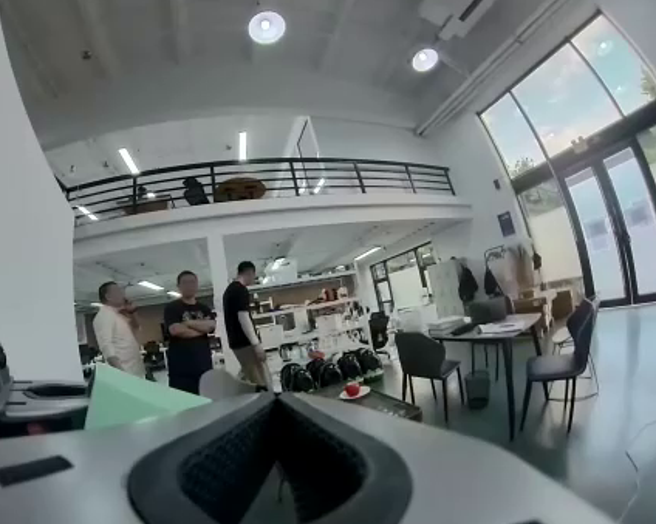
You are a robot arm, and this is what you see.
Input: Can you tell if the spot at pixel x=430, y=292 is more than 10 m away from the camera?
Output: No
Input: Estimate how far from the lens the spot at pixel x=458, y=193 is. (Unit: metres)
Output: 5.27 m
Input: What's the distance from my viewpoint to the spot at pixel x=269, y=115? (Unit: metres)
Output: 4.14 m
Input: Tell me whether the spot at pixel x=150, y=110 is closer to the camera than the spot at pixel x=314, y=88.
Output: Yes
Input: What is the Euclidean distance between the spot at pixel x=150, y=110 and the spot at pixel x=359, y=161? (Unit: metres)
Output: 4.06 m
Input: Range to the spot at pixel x=359, y=161? (Unit: metres)
Output: 4.44 m
Input: Tell me how far into the scene the spot at pixel x=135, y=252 sits, measured from the camera. (Unit: metres)
Output: 2.83 m
